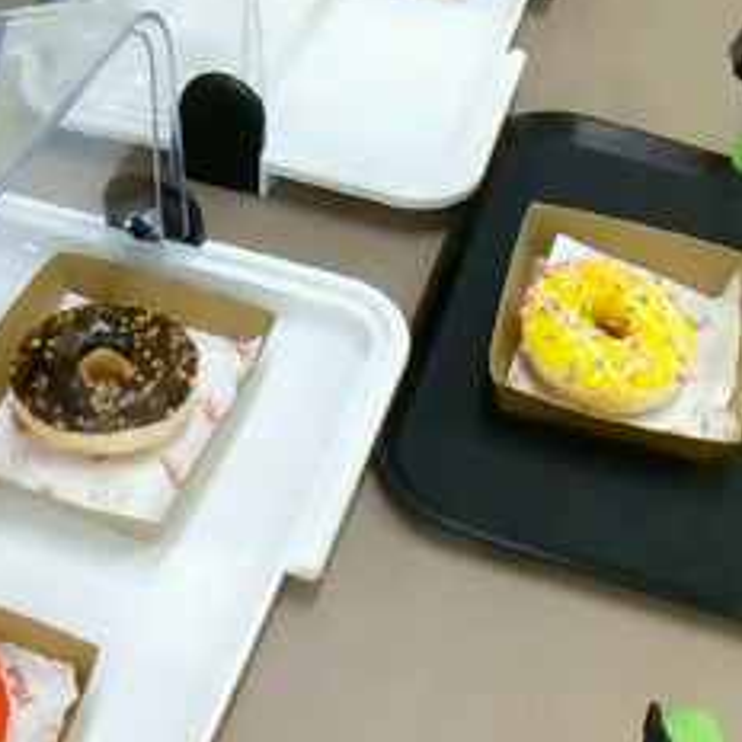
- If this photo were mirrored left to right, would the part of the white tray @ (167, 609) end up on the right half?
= yes
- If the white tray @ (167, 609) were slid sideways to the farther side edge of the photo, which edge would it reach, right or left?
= right
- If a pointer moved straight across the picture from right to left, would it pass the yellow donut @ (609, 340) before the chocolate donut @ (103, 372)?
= yes
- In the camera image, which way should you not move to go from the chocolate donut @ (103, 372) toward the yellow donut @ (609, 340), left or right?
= left
